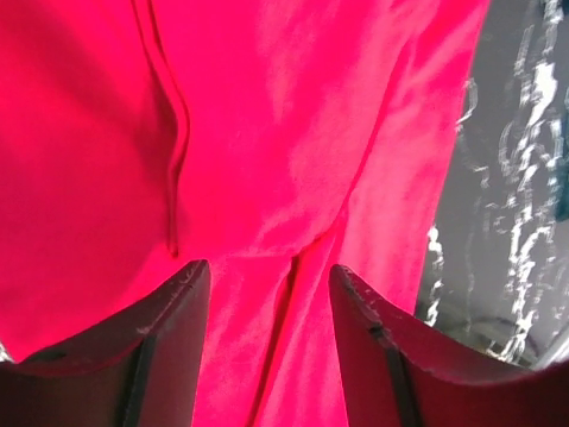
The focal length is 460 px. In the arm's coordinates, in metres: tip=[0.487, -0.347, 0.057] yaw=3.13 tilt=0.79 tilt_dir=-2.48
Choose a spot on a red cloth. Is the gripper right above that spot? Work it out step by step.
Red cloth: pixel (128, 98)
Spot straight below the gripper: (228, 241)
Error right in the picture ≈ -0.028 m
Error up in the picture ≈ 0.053 m
Picture right, in the arm's axes = (cos(yaw), sin(yaw)) = (cos(3.13), sin(3.13)) = (-1.000, 0.012)
Picture up, in the arm's axes = (-sin(yaw), cos(yaw)) = (-0.012, -1.000)
Move = error right × picture right + error up × picture up = -0.028 × (-1.000, 0.012) + 0.053 × (-0.012, -1.000) = (0.027, -0.053) m
Target = tip + move = (0.487, -0.347) + (0.027, -0.053) = (0.514, -0.400) m
Length of the move = √(0.027² + (-0.053)²) = 0.059 m
Lined up (within 0.02 m)? 0.059 ≥ 0.02, so no
